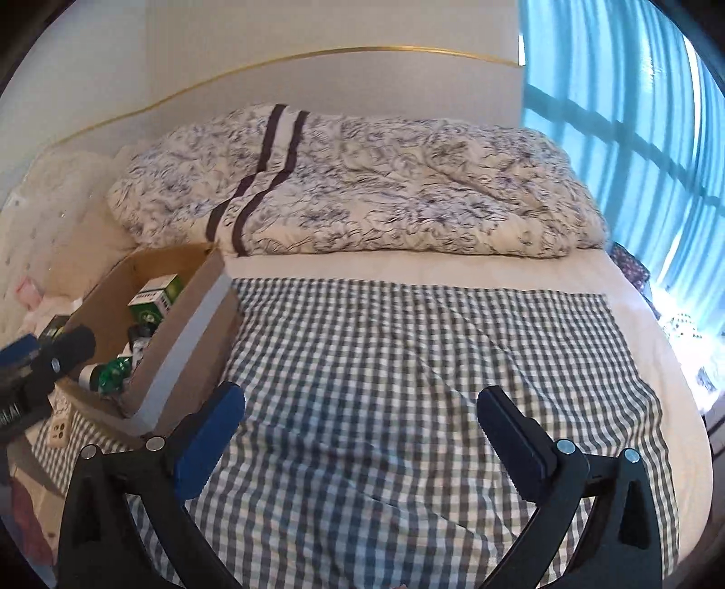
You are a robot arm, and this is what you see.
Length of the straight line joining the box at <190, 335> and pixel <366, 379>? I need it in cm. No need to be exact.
About 22 cm apart.
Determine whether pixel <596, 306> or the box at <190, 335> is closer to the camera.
The box at <190, 335>.
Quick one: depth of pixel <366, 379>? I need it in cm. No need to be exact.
It's about 35 cm away.
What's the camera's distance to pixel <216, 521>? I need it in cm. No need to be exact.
That's 20 cm.
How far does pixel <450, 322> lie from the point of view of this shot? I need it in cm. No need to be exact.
Depth: 41 cm.
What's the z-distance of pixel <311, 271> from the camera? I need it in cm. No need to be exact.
55 cm or so.
